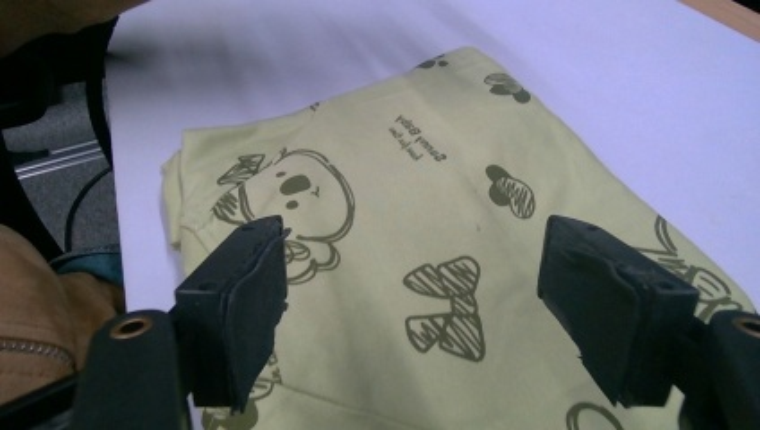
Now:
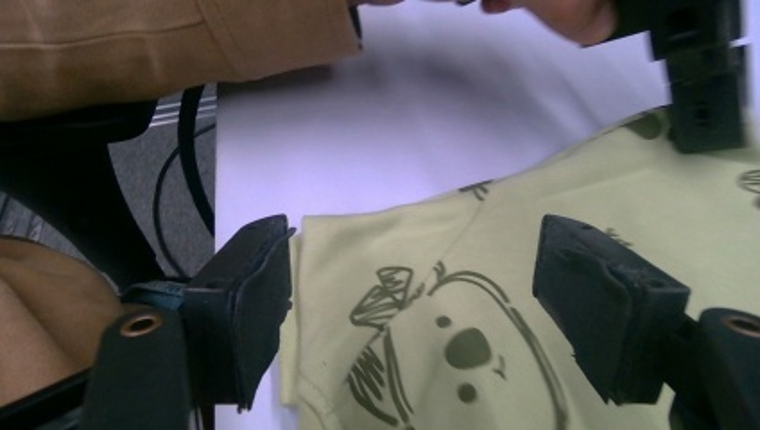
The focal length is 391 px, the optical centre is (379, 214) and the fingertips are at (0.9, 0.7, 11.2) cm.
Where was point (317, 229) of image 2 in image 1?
[193, 137]
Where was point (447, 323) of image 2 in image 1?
[284, 173]
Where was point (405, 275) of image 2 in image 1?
[259, 157]
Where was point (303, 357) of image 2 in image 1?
[185, 205]
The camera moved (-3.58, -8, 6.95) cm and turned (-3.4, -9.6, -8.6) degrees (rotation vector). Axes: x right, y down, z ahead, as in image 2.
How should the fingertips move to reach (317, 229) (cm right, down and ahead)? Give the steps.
In image 1: (193, 137)
Lens distortion: small
With the camera's turn undone = (193, 137) rotated by (3.4, 9.6, 8.6) degrees = (280, 97)
Shift in y = 97 − 229 = -132 px
Pixels from centre = 97 − 214 = -117 px
Depth = (focal length × move down − pixels from centre × move ahead) ÷ shift = (391 × (-8) − (-117) × 6.95) ÷ (-132) = (-3128 − (-813.15)) ÷ (-132) = -2314.85 ÷ (-132) = 17.5 cm
Right of the camera = (x − centre x) × depth ÷ focal length = (317 − 379) × 17.5 ÷ 391 = -2.8 cm
Down from the camera = (y − centre y) × depth ÷ focal length = (229 − 214) × 17.5 ÷ 391 = 0.7 cm
From the fingertips = (right, down, depth) − fingertips = (-2.8, 0.7, 17.5) − (0.9, 0.7, 11.2) = (-3.7, 0.0, 6.3) cm
Between the fingers? no
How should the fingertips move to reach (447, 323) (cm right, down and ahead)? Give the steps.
In image 1: (284, 173)
Lens distortion: small
With the camera's turn undone = (284, 173) rotated by (3.4, 9.6, 8.6) degrees = (359, 142)
Shift in y = 142 − 323 = -181 px
Pixels from centre = 142 − 214 = -72 px
Depth = (focal length × move down − pixels from centre × move ahead) ÷ shift = (391 × (-8) − (-72) × 6.95) ÷ (-181) = (-3128 − (-500.4)) ÷ (-181) = -2627.6 ÷ (-181) = 14.5 cm
Right of the camera = (x − centre x) × depth ÷ focal length = (447 − 379) × 14.5 ÷ 391 = 2.5 cm
Down from the camera = (y − centre y) × depth ÷ focal length = (323 − 214) × 14.5 ÷ 391 = 4.0 cm
From the fingertips = (right, down, depth) − fingertips = (2.5, 4.0, 14.5) − (0.9, 0.7, 11.2) = (1.6, 3.3, 3.3) cm
Between the fingers? no
